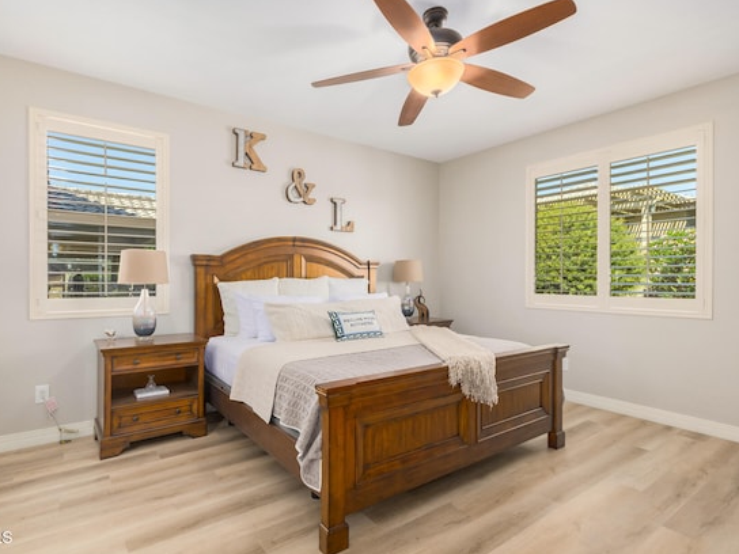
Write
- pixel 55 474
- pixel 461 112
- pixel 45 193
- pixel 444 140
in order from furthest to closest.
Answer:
pixel 444 140 > pixel 461 112 > pixel 45 193 > pixel 55 474

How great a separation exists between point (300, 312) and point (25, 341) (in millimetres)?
1937

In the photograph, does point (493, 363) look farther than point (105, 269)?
No

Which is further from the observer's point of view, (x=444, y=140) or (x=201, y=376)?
(x=444, y=140)

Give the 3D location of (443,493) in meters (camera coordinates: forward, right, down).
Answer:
(2.37, 0.41, 1.21)

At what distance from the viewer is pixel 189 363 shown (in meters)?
3.01

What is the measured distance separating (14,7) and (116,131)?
3.23ft

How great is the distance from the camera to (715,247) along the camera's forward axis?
333cm

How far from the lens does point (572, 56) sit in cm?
289

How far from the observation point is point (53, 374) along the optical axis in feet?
9.67

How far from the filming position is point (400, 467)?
211 cm

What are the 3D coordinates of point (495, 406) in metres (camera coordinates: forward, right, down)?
(2.61, 0.76, 0.79)

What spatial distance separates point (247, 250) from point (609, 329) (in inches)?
133

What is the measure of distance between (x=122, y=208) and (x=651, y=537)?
12.8 feet

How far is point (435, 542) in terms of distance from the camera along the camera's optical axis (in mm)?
1942

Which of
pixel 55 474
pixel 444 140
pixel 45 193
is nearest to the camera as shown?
pixel 55 474

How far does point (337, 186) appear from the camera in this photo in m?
4.50

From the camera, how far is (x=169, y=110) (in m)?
3.43

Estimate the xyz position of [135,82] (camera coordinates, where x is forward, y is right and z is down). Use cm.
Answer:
(316, -182, -151)

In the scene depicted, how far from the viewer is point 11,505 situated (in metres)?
2.13

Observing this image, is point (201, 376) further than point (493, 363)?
Yes

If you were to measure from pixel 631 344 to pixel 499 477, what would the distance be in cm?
203

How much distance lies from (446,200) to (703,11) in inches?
124
